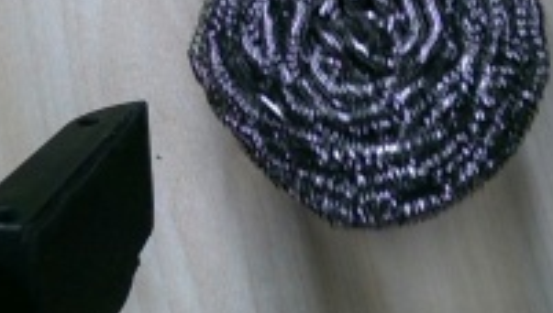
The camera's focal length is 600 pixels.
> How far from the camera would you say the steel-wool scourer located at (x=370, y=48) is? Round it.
Approximately 9 centimeters
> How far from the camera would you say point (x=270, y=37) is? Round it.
Approximately 9 centimeters
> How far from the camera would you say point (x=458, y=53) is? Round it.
Approximately 9 centimeters
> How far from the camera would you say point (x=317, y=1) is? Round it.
Approximately 9 centimeters
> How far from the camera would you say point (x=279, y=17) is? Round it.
Approximately 9 centimeters
